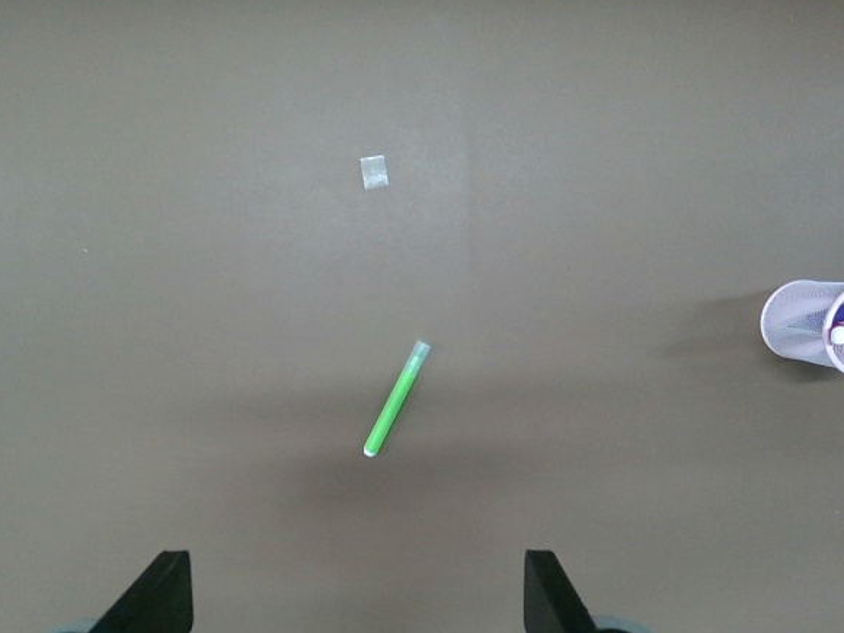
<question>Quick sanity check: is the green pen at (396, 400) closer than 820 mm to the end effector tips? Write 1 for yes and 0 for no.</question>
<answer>1</answer>
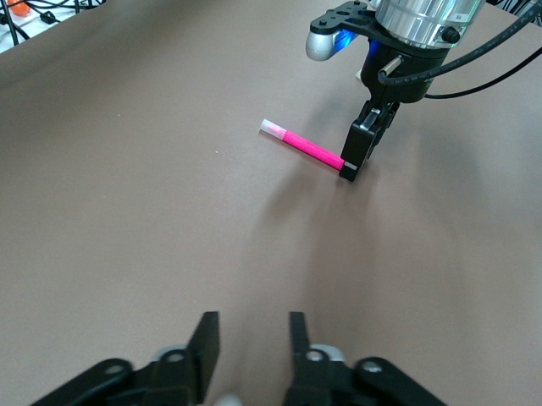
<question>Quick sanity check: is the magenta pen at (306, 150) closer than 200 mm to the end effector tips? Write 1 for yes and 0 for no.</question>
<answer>0</answer>
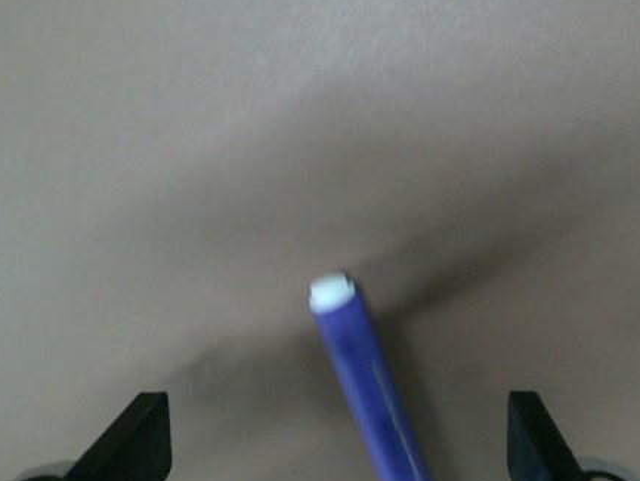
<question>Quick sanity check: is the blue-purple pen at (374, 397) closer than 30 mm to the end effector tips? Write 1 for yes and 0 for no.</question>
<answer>1</answer>
